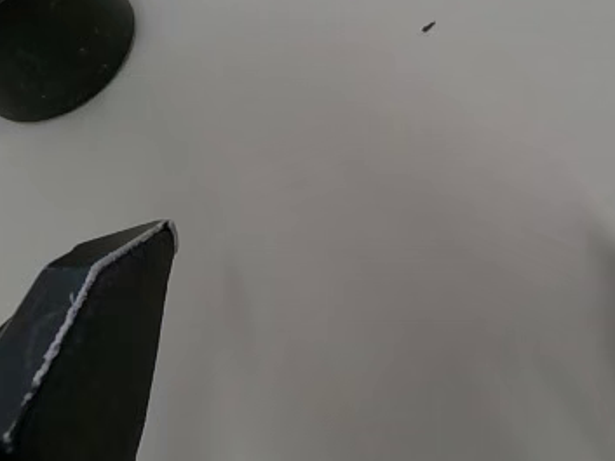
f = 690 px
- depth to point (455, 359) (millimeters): 118
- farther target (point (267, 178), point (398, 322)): point (267, 178)
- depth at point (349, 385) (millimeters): 122
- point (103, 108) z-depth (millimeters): 177
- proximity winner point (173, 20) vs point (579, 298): point (579, 298)
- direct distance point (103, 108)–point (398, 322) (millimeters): 98
